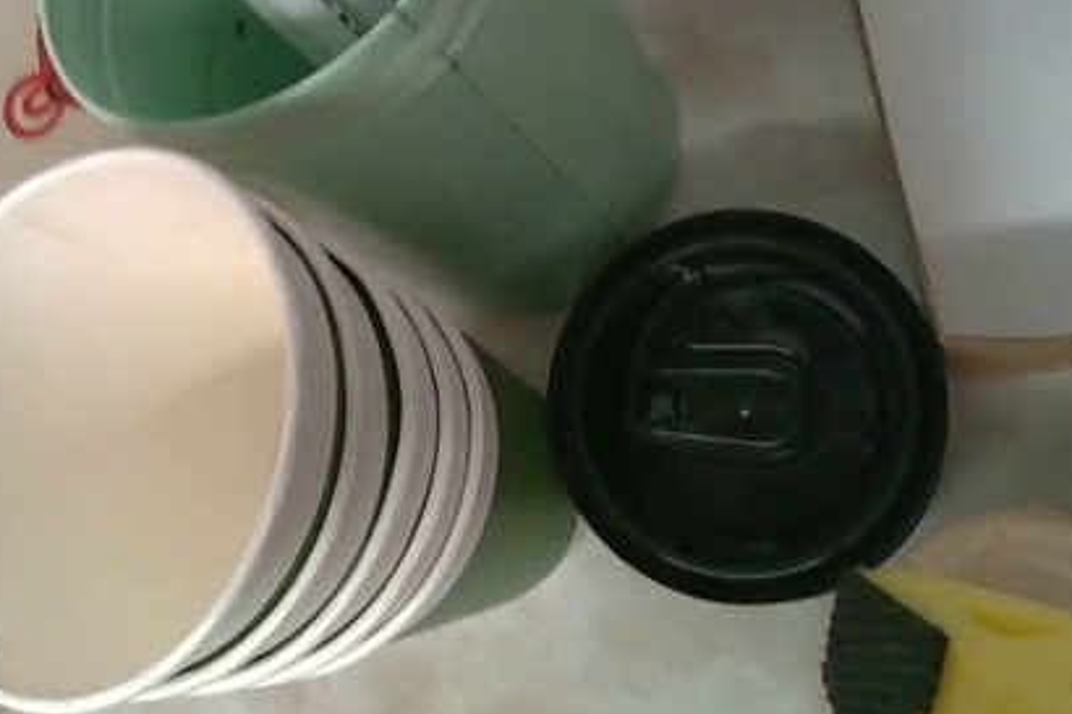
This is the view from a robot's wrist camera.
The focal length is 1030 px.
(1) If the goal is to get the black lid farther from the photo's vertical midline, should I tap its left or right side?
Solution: left
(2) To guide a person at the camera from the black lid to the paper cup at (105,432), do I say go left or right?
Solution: left
